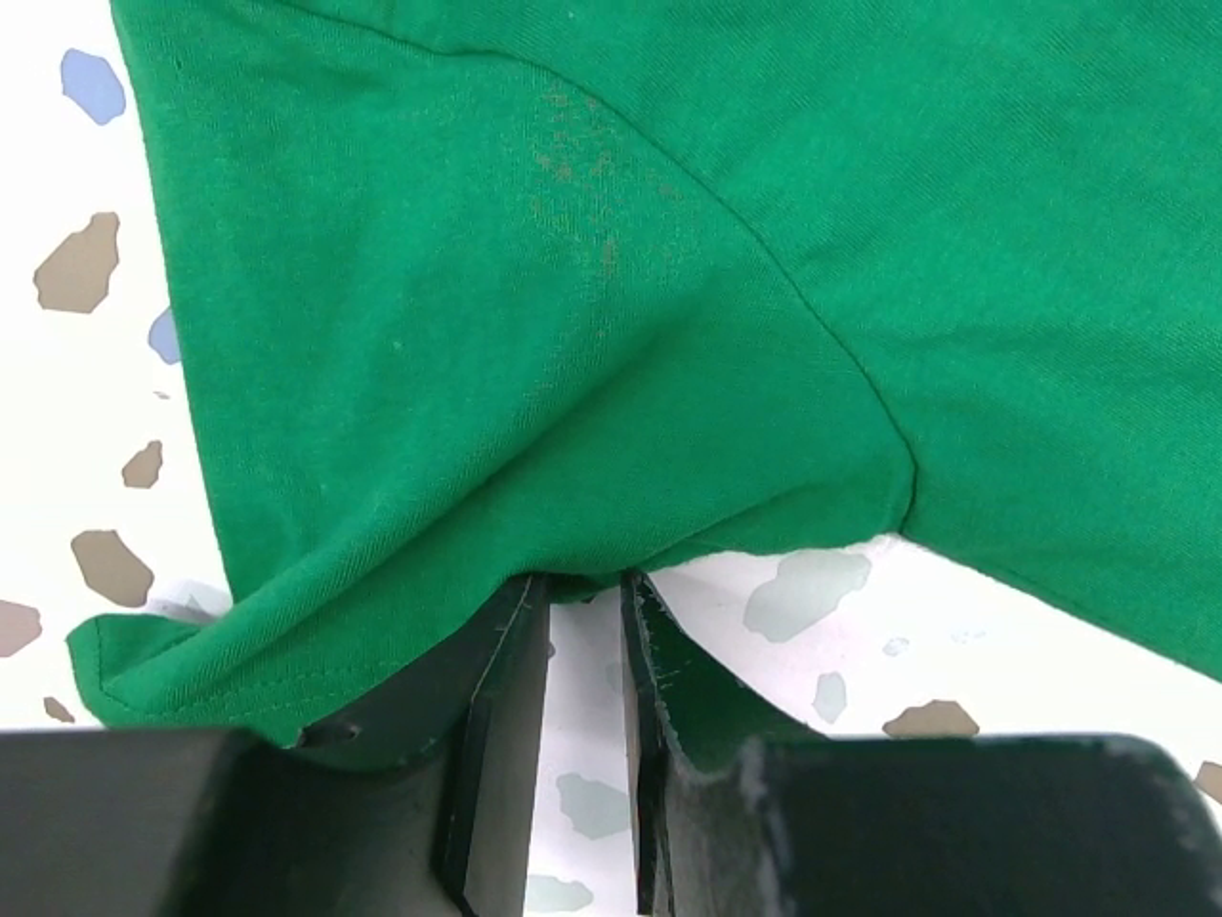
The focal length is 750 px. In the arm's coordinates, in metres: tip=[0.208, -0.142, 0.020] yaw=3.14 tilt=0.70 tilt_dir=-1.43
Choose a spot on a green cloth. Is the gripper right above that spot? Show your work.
Green cloth: pixel (583, 291)
Going straight down, the gripper lands at: (586, 579)
Error right in the image ≈ 0.000 m
Error up in the image ≈ 0.058 m
Image right, in the arm's axes = (cos(yaw), sin(yaw)) = (cos(3.14), sin(3.14)) = (-1.000, 0.002)
Image up, in the arm's axes = (-sin(yaw), cos(yaw)) = (-0.002, -1.000)
Move = error right × image right + error up × image up = 0.000 × (-1.000, 0.002) + 0.058 × (-0.002, -1.000) = (0.000, -0.058) m
Goal = tip + move = (0.208, -0.142) + (0.000, -0.058) = (0.208, -0.200) m
Distance to move = √(0.000² + (-0.058)²) = 0.058 m
Lined up (within 0.02 m)? 0.058 ≥ 0.02, so no
